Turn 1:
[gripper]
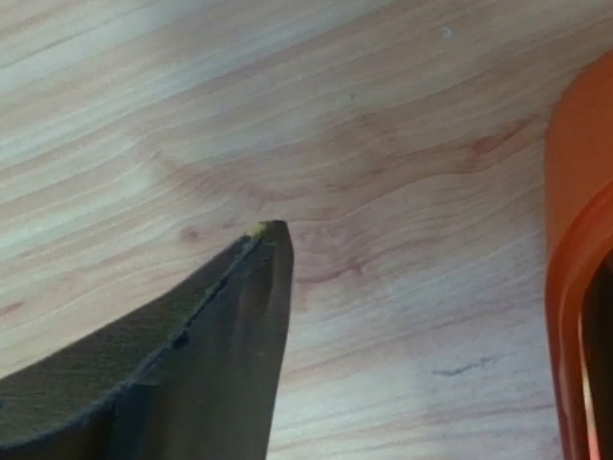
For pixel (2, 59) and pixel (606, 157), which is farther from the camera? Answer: Pixel (2, 59)
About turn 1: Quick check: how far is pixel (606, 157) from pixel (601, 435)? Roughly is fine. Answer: 4 centimetres
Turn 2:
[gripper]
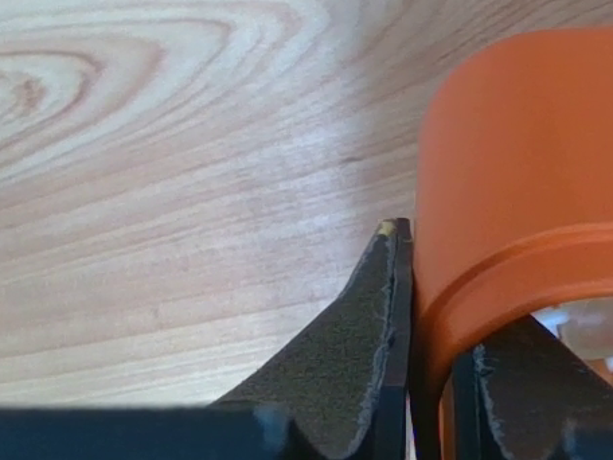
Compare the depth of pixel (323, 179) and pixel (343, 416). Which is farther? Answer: Pixel (323, 179)
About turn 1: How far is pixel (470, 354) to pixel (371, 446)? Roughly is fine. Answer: 3 centimetres
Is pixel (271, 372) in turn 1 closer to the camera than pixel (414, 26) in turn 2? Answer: Yep
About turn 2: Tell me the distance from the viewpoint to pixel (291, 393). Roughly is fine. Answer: 8 centimetres
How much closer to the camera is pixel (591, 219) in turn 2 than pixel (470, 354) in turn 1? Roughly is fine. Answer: 8 centimetres
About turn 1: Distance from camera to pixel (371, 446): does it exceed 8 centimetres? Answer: Yep
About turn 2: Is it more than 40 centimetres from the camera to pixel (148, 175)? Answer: Nope
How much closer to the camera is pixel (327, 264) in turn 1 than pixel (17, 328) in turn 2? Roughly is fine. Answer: 9 centimetres
